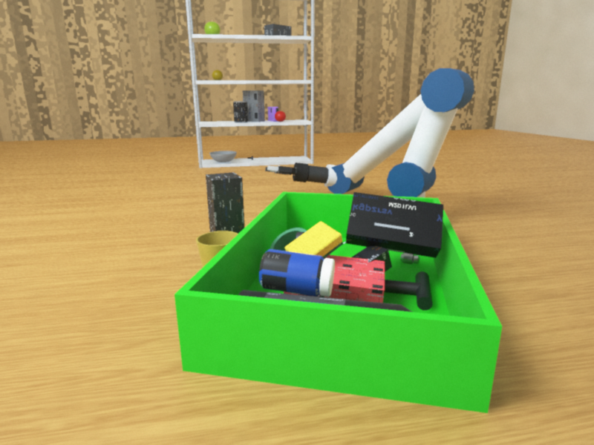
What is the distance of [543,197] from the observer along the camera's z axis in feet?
4.899

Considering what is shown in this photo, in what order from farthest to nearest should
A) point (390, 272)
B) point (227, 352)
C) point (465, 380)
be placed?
point (390, 272)
point (227, 352)
point (465, 380)

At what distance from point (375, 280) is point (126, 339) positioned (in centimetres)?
41.3

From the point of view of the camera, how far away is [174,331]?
665 millimetres

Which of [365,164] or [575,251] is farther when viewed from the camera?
[365,164]

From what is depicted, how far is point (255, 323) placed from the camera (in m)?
0.520

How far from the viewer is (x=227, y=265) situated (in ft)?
2.232

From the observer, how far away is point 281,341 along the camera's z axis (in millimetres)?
520

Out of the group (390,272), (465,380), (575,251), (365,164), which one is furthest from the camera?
(365,164)

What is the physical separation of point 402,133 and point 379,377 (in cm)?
82.0

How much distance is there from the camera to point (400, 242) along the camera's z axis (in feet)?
2.423

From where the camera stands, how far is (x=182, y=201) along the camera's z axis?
4.861ft

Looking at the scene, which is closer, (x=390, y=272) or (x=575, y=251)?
(x=390, y=272)

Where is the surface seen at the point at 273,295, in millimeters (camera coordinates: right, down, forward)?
(-34, 106, 588)

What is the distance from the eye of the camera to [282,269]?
1.916ft

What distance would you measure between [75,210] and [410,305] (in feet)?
3.844

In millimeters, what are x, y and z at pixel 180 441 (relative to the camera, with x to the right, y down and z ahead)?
(-131, 246, 452)

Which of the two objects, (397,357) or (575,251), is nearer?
(397,357)

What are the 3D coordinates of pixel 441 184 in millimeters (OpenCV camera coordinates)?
(617, -163, 1727)

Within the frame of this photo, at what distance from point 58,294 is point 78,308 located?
0.091 m

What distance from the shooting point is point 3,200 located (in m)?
1.513

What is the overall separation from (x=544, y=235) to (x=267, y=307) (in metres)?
0.924

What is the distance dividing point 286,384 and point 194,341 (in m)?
0.138
